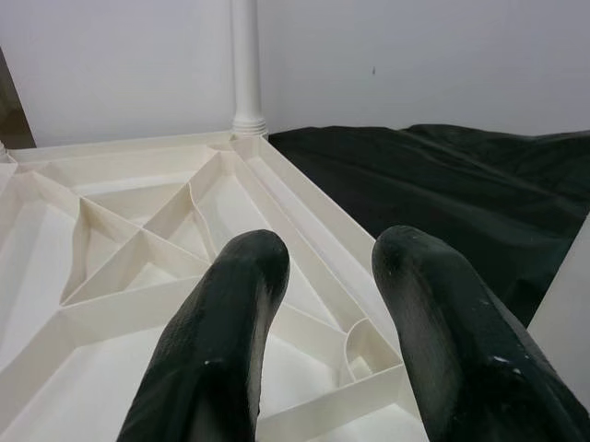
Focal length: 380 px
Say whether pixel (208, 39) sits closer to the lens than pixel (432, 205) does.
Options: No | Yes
No
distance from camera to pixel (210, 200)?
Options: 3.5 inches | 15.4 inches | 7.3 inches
15.4 inches
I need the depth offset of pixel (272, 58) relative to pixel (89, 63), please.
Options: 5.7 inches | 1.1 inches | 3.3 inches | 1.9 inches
3.3 inches
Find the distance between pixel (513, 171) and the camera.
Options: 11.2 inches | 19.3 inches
19.3 inches
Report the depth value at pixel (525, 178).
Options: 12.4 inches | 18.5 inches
18.5 inches
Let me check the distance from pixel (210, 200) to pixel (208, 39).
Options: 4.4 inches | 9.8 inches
9.8 inches
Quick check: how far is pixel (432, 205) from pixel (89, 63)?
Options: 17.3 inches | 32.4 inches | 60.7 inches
17.3 inches
